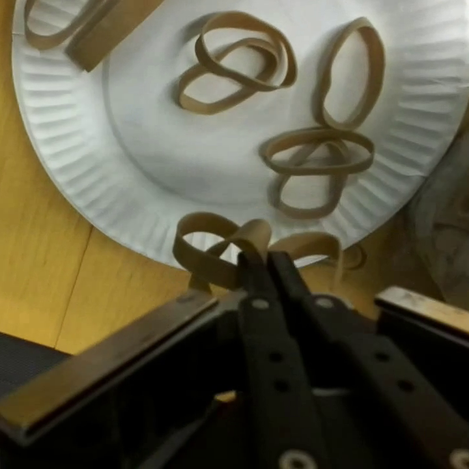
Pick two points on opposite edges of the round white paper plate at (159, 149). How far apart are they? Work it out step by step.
Physical size ≈ 22.6 cm
Opposite edges: (27, 133), (455, 133)
Size in the image = 455 - 27 = 428 px
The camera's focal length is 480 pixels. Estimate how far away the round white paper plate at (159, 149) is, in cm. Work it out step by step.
Distance from the camera = focal length * physical size / size in the image = 480 * 22.6 / 428 = 25.3 cm
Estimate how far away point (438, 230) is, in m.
0.221
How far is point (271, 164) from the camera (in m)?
0.270
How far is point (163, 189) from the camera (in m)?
0.292
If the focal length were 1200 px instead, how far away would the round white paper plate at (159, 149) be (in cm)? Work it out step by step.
Distance from the camera = focal length * physical size / size in the image = 1200 * 22.6 / 428 = 63.4 cm
